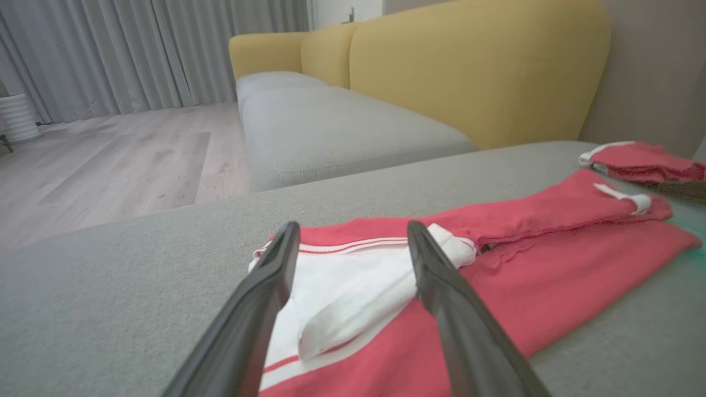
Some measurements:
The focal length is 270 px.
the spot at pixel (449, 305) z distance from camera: 7.2 cm
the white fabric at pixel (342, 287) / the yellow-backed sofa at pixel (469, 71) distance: 76.0 cm
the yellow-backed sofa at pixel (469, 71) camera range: 72.3 cm
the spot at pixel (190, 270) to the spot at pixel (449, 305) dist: 24.0 cm
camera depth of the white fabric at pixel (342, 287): 18.6 cm
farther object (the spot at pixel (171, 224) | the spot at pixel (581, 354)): The spot at pixel (171, 224)
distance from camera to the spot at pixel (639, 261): 21.5 cm
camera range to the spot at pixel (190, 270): 23.8 cm
